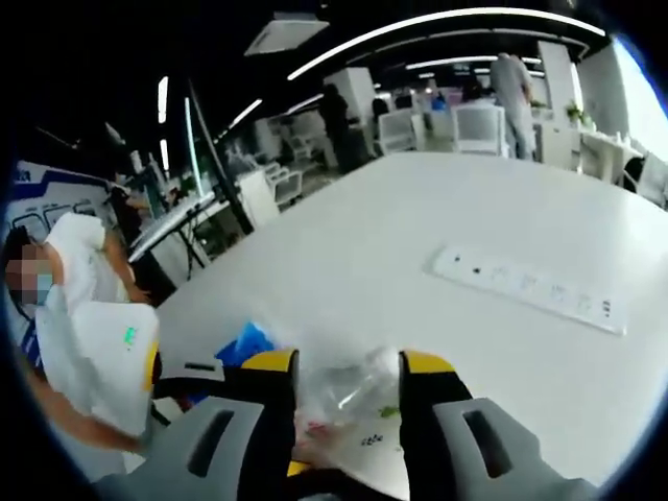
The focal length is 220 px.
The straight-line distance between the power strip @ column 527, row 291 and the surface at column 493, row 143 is 1802mm.
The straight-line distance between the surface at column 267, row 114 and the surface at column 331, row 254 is 4868mm.
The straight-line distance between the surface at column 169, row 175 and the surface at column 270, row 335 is 4567mm.
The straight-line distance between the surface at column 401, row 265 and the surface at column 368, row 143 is 3238mm.
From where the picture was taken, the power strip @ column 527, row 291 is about 185mm away.
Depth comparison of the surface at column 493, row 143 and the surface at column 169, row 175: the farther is the surface at column 169, row 175.
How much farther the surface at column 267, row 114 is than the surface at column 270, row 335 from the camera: 3581mm.
